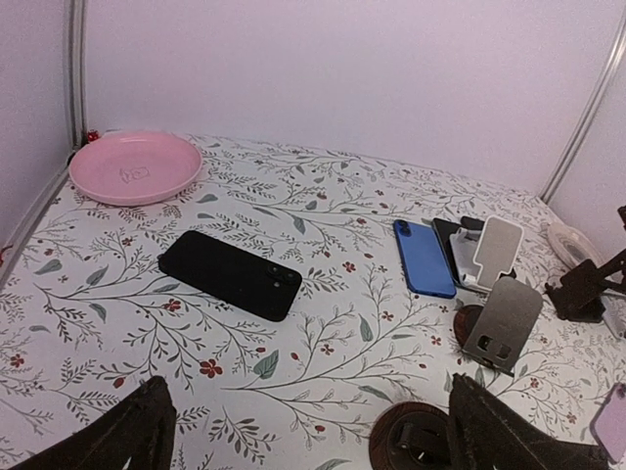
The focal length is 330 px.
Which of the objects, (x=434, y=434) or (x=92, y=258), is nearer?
(x=434, y=434)

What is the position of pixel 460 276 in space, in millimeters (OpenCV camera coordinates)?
(201, 62, 414)

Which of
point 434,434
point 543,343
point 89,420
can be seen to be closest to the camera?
point 89,420

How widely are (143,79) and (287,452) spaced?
0.590 m

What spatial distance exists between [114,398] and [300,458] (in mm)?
153

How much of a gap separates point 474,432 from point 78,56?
2.189 feet

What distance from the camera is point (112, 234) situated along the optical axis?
34.4 cm

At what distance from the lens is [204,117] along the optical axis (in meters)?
0.572

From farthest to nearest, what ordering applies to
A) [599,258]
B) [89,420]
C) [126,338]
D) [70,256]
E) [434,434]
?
[599,258] > [70,256] > [126,338] > [434,434] > [89,420]

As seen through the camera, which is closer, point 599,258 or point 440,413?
point 440,413

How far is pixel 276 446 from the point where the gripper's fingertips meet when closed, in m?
0.171

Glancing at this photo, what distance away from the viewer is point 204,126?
58.3cm

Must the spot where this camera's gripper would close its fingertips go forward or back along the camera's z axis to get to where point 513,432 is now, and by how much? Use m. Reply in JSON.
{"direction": "back", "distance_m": 0.037}

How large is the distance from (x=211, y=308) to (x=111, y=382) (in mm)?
120

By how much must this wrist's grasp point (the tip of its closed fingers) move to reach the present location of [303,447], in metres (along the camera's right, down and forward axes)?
(-0.005, 0.117, 0.128)

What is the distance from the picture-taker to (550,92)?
63.1cm

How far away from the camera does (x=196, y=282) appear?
318 mm

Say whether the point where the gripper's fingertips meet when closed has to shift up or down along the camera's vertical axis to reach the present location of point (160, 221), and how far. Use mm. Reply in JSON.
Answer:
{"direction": "up", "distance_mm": 63}

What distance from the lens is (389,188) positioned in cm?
59.2

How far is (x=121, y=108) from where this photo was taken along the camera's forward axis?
0.523 metres

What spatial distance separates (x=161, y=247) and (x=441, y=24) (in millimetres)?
608

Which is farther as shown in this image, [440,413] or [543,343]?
[543,343]

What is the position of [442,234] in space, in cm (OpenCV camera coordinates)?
(20.7, 0.6, 49.4)

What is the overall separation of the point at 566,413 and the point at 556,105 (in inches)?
29.01

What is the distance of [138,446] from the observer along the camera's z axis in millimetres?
72

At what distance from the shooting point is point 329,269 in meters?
0.390

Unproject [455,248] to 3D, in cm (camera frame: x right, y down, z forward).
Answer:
(21.4, 2.6, 46.0)
